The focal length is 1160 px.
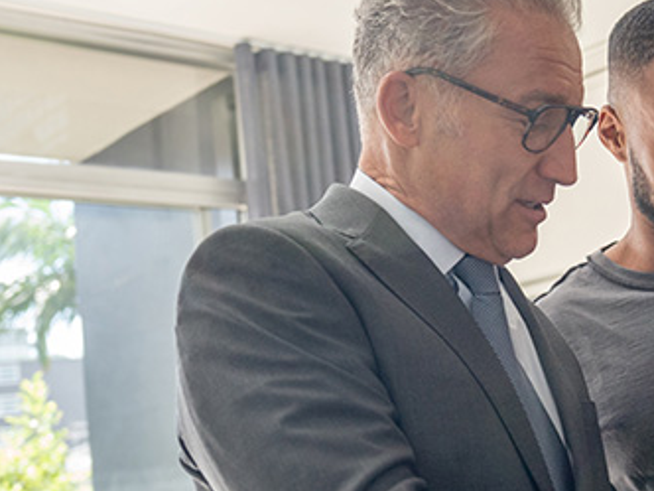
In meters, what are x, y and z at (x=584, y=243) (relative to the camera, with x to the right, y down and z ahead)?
(0.99, -0.01, 4.40)

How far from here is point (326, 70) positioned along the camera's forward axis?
485 centimetres

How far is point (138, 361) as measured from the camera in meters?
4.38

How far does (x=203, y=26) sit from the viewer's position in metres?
4.54

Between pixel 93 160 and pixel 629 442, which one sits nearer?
pixel 629 442

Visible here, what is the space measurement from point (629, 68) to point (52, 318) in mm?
2945

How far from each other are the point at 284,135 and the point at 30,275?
1115mm

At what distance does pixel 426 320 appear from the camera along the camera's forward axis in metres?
1.07

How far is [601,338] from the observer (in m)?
1.63

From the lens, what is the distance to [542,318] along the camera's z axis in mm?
1388

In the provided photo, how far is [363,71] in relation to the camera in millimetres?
1314

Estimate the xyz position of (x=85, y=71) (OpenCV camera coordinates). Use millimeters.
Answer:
(-886, -640, 4507)

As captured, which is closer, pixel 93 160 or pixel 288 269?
pixel 288 269

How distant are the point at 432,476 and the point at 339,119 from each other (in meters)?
3.93

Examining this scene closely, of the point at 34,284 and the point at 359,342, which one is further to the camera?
the point at 34,284

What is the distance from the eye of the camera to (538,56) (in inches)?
48.9

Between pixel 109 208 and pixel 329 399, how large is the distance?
3.64m

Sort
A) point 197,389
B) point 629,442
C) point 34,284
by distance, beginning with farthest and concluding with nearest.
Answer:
1. point 34,284
2. point 629,442
3. point 197,389

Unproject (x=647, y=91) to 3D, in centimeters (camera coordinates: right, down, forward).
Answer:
(46, -22, 163)

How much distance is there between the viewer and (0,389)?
406 cm

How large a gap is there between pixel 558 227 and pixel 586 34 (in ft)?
2.44

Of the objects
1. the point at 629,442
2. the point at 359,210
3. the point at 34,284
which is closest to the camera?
the point at 359,210

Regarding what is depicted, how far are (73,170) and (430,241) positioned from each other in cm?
331
